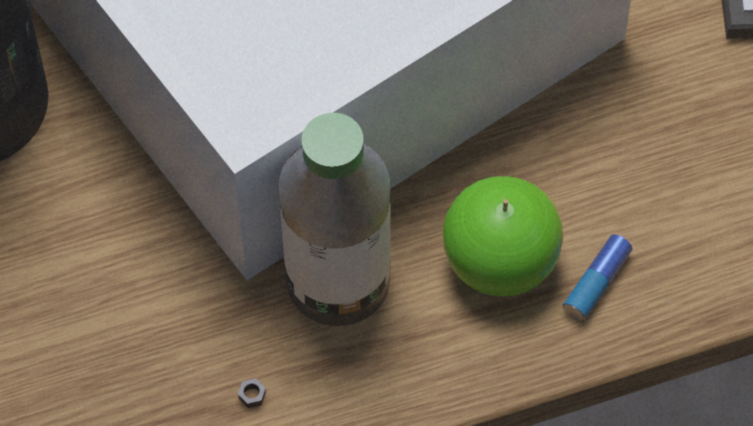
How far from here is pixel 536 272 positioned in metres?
1.33

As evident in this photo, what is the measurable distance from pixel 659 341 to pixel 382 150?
17.9 cm

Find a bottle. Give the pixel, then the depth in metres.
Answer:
[336,223], 1.262 metres

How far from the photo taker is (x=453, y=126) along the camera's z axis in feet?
4.55

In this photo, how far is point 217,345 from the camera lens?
135.5 cm

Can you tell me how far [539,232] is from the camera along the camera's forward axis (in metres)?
1.33

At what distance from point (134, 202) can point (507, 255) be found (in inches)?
8.48

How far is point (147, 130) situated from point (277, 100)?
0.273ft

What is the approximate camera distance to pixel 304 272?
4.318 feet

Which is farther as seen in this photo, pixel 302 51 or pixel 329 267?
pixel 302 51

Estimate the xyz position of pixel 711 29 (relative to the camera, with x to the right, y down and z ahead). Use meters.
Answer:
(0.190, -0.104, 1.446)

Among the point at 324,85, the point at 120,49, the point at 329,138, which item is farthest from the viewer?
the point at 324,85

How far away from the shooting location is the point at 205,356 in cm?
135.3

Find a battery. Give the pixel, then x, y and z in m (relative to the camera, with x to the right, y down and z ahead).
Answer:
(598,277), at (0.118, 0.034, 1.357)

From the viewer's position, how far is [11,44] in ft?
4.37

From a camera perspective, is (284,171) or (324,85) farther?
(324,85)

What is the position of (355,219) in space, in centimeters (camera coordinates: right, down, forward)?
(-1.0, 0.3, 126.4)

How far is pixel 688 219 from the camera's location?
54.70 inches

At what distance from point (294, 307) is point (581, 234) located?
0.16 metres
